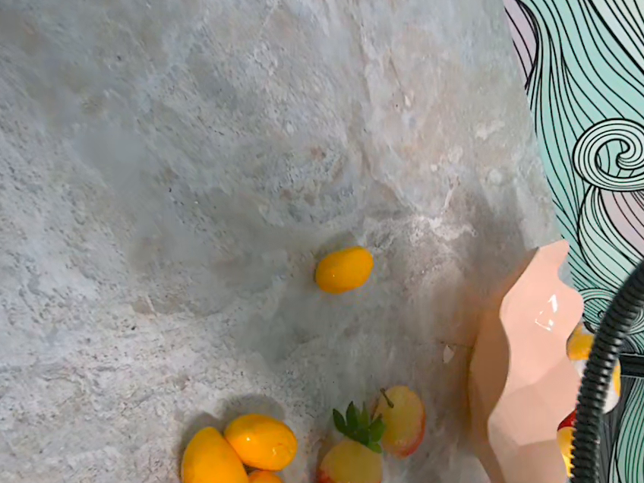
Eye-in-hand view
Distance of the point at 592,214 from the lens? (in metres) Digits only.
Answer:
0.702
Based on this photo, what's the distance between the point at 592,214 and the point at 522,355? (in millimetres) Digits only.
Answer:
304
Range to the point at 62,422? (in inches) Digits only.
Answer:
7.5
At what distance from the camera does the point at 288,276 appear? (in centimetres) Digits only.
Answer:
27.4
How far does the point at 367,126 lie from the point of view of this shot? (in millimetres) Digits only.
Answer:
331
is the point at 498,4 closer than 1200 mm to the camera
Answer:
Yes.
